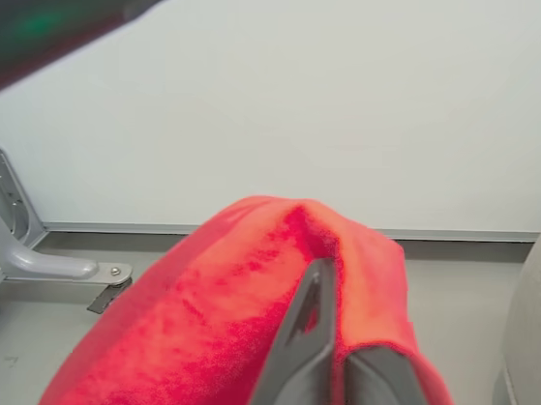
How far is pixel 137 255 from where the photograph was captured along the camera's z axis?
91.9 cm

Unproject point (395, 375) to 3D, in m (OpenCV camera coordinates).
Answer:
(0.020, 0.028, 0.073)

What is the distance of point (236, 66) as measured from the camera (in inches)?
26.23

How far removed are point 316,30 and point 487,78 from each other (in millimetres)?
229

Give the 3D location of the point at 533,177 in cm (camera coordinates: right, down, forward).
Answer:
(38.3, -3.7, 65.7)

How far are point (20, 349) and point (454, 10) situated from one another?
79.0cm

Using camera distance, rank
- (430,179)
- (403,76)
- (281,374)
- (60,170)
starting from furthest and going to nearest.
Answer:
(60,170) > (430,179) > (403,76) > (281,374)

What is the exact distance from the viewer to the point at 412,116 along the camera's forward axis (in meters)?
0.65

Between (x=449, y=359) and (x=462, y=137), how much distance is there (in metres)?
0.31

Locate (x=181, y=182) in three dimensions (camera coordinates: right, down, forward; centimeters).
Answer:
(-14.2, -3.2, 79.5)

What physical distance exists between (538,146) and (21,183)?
83.5 centimetres

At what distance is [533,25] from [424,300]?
16.23 inches

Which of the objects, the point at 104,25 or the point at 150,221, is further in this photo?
the point at 150,221

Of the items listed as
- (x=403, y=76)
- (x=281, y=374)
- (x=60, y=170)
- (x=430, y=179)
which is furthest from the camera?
(x=60, y=170)

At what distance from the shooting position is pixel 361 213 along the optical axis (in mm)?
753

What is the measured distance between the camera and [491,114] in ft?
2.05

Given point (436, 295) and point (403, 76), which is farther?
point (436, 295)

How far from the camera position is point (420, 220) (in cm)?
73.9

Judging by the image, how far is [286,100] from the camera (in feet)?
2.22

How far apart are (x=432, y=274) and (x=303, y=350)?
0.74 metres

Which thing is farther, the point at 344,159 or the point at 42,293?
the point at 42,293

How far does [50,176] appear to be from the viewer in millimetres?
842

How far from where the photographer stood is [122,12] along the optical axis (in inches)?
3.56
